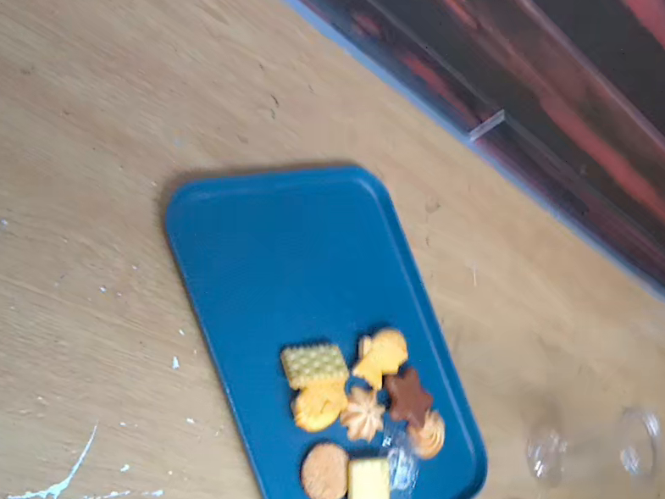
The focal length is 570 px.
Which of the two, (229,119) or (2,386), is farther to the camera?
(229,119)

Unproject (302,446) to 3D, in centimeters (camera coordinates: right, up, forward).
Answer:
(-2.0, -14.0, 42.1)

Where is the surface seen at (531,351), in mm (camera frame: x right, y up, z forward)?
(227, -109, 615)

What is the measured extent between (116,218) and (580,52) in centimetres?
47.7

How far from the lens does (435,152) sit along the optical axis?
25.19 inches

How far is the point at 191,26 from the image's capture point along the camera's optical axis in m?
0.512

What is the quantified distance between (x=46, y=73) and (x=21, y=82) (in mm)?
18

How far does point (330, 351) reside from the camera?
0.448 m

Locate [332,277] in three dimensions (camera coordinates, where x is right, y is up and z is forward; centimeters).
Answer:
(0.3, -2.5, 49.6)

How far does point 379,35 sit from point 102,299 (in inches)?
15.46

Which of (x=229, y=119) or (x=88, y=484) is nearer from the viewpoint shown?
(x=88, y=484)

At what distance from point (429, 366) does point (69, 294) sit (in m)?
0.301

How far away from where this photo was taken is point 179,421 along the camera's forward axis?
385 millimetres

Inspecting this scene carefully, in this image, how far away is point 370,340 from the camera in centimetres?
47.4

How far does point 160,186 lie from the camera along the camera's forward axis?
441 mm

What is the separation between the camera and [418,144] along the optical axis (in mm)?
629

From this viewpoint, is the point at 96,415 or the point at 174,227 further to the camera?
the point at 174,227

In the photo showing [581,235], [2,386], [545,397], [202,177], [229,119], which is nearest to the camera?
[2,386]

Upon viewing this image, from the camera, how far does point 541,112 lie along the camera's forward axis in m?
0.665

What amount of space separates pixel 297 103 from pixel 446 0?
0.595ft

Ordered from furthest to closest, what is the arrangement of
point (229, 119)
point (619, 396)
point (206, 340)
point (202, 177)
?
1. point (619, 396)
2. point (229, 119)
3. point (202, 177)
4. point (206, 340)

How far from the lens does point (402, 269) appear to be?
1.781ft

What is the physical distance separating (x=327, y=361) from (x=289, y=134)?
20.1 cm
